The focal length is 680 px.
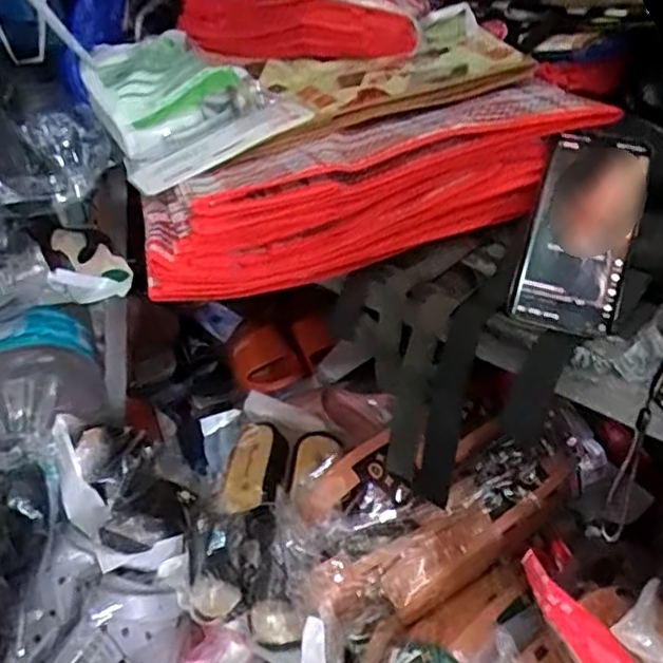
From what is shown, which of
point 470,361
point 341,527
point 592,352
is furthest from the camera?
point 341,527

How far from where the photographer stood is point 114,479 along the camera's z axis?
76.7 centimetres

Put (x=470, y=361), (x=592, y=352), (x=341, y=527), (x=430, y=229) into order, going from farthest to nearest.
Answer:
(x=341, y=527)
(x=430, y=229)
(x=470, y=361)
(x=592, y=352)

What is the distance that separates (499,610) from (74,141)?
60.3 centimetres

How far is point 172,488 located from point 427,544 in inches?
12.58

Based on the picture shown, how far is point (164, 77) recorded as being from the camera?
666 mm

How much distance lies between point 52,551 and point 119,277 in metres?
0.313

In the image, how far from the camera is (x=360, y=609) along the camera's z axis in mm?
646

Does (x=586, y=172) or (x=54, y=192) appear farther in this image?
(x=54, y=192)

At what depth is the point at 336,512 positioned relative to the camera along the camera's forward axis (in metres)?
0.603

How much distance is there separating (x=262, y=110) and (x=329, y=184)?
0.557 feet

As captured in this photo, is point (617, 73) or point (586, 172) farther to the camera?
point (617, 73)

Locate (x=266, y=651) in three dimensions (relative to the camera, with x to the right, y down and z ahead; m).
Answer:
(-0.061, 0.300, 0.632)

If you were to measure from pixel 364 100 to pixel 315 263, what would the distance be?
0.518 ft

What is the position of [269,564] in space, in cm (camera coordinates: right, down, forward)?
(-6.0, 22.8, 66.1)

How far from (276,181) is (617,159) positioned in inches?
9.81

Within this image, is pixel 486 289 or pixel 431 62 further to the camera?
pixel 431 62

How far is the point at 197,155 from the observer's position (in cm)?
57.7

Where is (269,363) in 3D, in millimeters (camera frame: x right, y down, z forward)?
(-103, 53, 1123)

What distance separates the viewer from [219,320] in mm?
1233

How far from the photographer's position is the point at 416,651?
0.569m

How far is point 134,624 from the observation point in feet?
2.164

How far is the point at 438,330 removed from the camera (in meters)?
0.498
